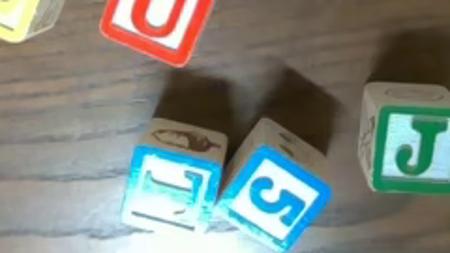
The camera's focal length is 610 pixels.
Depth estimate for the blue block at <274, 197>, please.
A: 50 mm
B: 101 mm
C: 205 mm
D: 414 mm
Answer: C
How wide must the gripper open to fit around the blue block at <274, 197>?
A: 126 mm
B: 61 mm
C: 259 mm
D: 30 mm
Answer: D
